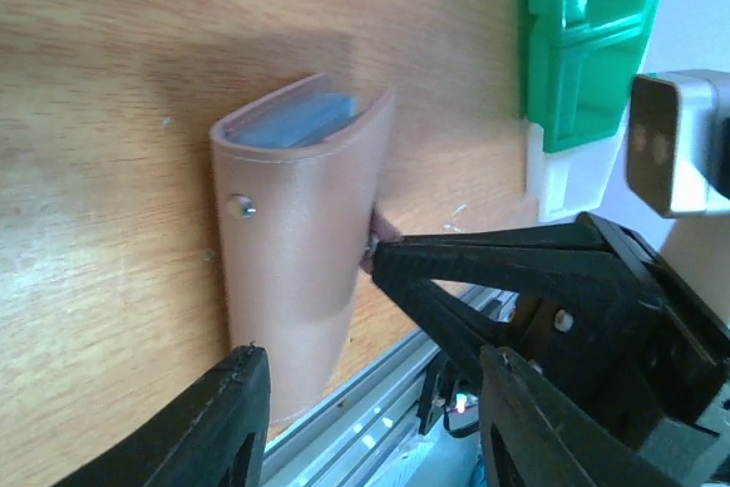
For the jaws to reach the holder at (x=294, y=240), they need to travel 2.2 centimetres to the left, 0.5 centimetres up and 4.1 centimetres forward.
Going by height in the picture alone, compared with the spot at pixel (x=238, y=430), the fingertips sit higher.
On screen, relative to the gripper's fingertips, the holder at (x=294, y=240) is higher.
